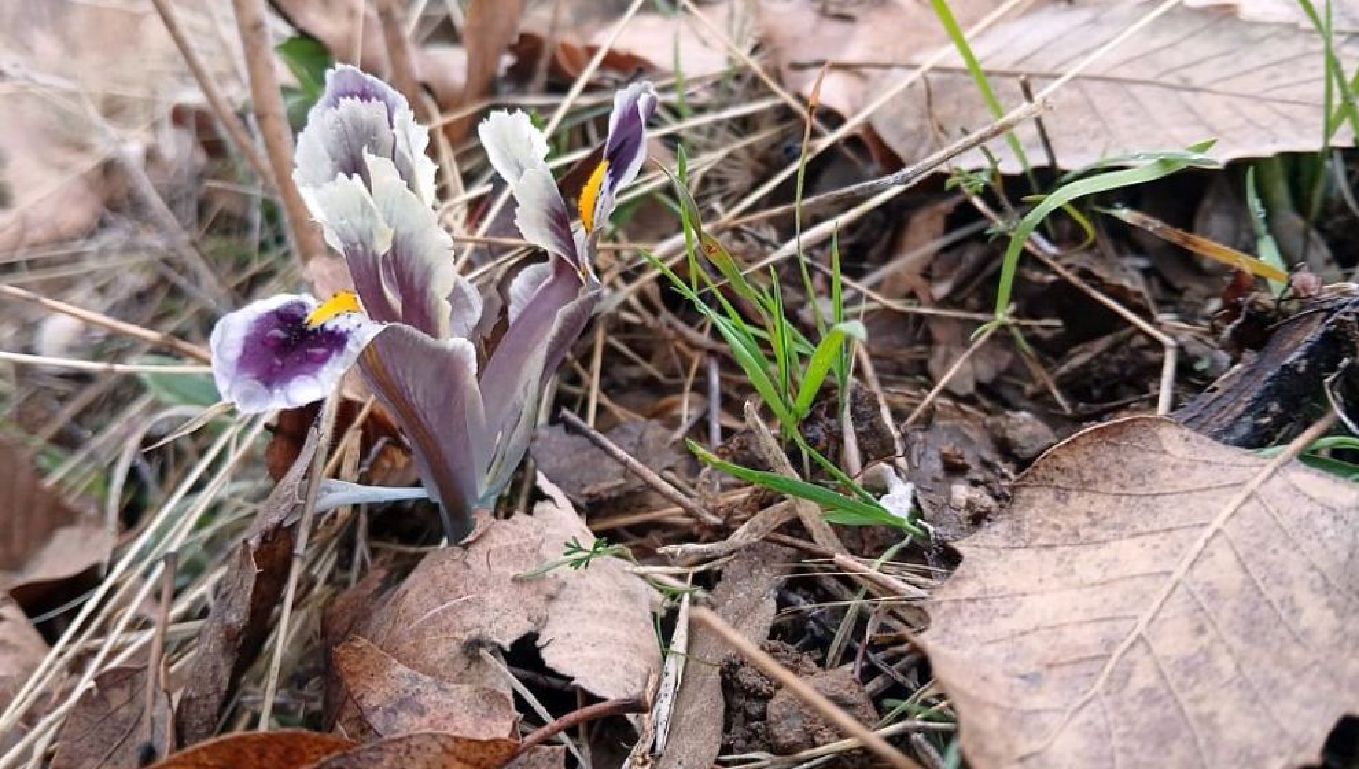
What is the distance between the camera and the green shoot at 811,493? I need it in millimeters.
222 mm

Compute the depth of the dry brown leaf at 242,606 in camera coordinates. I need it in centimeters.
22.7 cm

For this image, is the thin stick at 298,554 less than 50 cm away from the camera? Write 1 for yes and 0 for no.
1

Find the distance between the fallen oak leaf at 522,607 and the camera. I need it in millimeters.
227 mm

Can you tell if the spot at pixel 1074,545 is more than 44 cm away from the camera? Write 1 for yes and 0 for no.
0

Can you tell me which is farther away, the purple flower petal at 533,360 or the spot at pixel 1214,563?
The purple flower petal at 533,360

